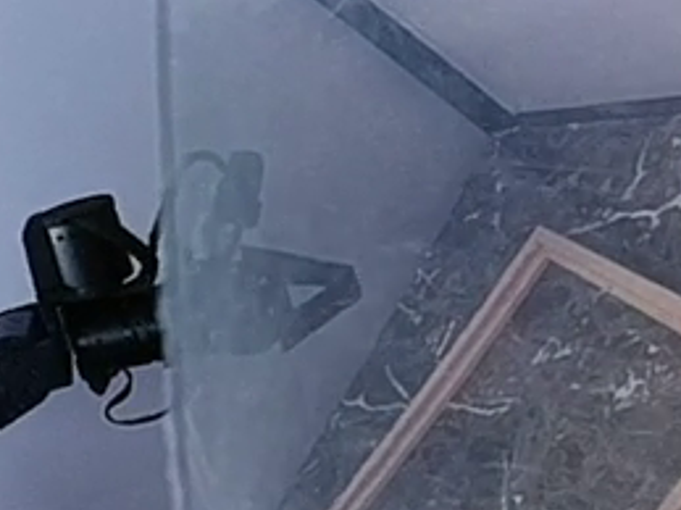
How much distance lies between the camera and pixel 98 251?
23.83 inches

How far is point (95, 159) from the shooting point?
0.904 meters

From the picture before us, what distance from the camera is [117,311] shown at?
618 mm

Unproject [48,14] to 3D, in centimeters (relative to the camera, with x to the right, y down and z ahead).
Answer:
(-29.8, -25.0, 87.3)

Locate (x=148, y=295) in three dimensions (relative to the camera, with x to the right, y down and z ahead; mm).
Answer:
(-136, 29, 629)

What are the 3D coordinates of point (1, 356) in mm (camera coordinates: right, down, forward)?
(-235, 71, 593)

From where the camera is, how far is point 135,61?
2.992 ft

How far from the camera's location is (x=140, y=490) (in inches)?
37.10

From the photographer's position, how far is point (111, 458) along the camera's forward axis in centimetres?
92.7

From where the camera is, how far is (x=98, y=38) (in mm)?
895

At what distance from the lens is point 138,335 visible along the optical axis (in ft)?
2.032

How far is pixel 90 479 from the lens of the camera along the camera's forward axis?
3.020 feet
